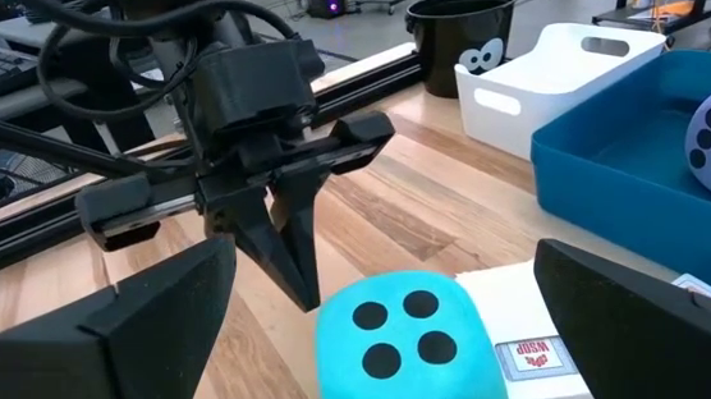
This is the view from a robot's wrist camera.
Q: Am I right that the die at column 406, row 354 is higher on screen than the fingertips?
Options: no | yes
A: no
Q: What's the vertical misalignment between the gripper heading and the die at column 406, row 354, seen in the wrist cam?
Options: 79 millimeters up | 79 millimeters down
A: 79 millimeters down
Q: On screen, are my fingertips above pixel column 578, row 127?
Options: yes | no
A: no
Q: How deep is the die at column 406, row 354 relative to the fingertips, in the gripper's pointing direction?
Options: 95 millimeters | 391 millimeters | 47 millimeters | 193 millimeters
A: 47 millimeters
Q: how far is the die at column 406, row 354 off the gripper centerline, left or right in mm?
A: 15 millimeters right
